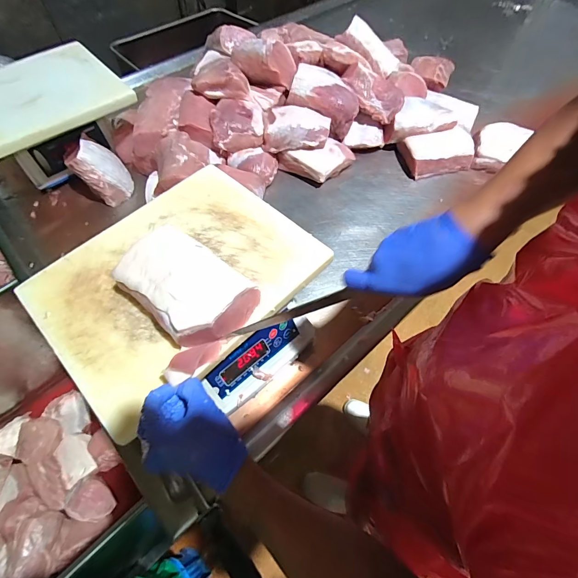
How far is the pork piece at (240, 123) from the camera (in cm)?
82.0
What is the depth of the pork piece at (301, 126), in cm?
82.3
